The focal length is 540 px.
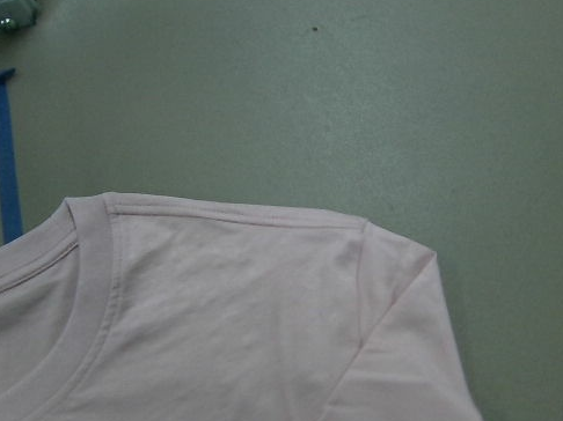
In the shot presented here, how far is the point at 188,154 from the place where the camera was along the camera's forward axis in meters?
0.29

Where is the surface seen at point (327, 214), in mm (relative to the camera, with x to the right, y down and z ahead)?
(23, 2, 271)

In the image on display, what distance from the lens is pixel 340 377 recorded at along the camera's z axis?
24.1 centimetres

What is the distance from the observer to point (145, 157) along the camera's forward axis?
29.1 cm

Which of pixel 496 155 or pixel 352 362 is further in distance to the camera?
pixel 496 155

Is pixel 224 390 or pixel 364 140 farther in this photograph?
pixel 364 140

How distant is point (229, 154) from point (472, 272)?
0.14 m

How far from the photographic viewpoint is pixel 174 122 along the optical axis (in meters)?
0.30

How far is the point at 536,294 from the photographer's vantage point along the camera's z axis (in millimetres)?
254

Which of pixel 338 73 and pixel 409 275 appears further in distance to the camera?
pixel 338 73

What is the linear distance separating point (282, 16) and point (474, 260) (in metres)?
0.18

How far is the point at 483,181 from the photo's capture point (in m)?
0.28

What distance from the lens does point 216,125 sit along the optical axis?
29.8 centimetres

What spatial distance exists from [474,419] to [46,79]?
0.29 meters

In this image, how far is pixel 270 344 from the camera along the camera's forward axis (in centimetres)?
24.9

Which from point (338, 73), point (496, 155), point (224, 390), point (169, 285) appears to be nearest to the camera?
point (224, 390)

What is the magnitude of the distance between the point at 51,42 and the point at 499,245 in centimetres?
27.8

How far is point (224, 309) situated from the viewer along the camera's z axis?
257 mm

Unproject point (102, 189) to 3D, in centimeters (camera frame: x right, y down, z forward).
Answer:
(-9.4, -1.1, 28.5)

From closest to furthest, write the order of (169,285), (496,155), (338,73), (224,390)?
(224,390) < (169,285) < (496,155) < (338,73)

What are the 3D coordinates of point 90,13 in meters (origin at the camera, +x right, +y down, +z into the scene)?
(-0.116, -0.120, 0.332)

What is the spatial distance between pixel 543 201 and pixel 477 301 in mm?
65

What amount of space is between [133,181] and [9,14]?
0.13 metres
